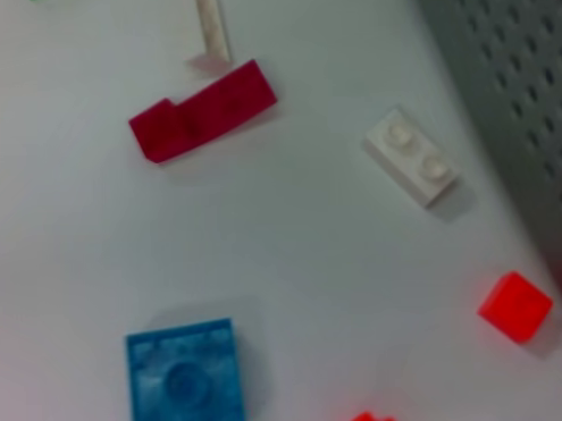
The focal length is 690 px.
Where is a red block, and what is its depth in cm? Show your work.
Location: (517, 306)
Edges: (499, 330), (533, 285)
Span in pixels = √((533 − 499)² + (330 − 285)²) = 56 px
Physical span ≈ 1.7 cm
Depth = focal length × physical span ÷ span in pixels = 690 × 1.7 ÷ 56 = 20.9 cm
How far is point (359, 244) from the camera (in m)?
0.226
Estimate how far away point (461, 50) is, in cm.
22.8
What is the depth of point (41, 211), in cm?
22.4
